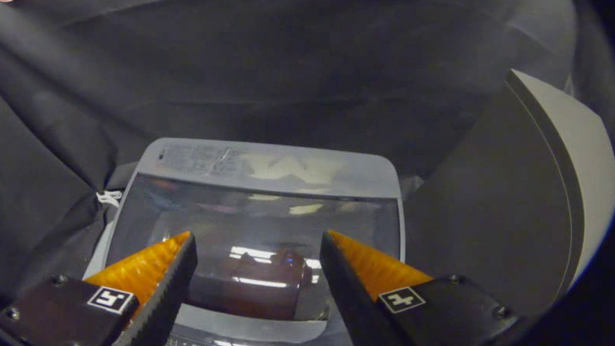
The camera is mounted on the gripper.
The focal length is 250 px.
Can you tell me whether the point at [157, 9] or the point at [423, 111] is closer to the camera?
=> point at [157, 9]
is the point at [136, 307] closer than 0.13 m to the camera
Yes or no?
=> Yes.
Quick one: depth of the point at [241, 58]? Answer in meters. Leave out the unit.
=> 0.280
Say how far the point at [77, 15] is from the point at [241, 58]. Answer in meters. Leave out the unit.
=> 0.276
